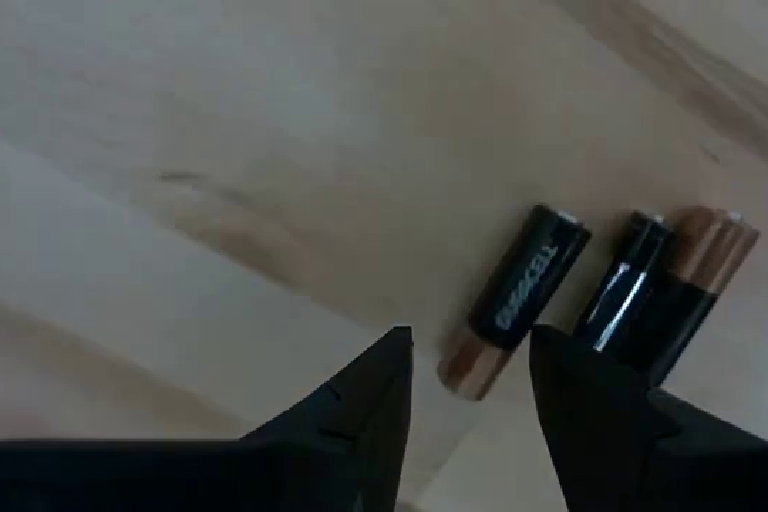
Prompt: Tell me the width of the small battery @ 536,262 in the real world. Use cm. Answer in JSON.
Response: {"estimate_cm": 1.4}

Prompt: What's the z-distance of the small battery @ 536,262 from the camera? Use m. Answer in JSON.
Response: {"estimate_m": 0.105}

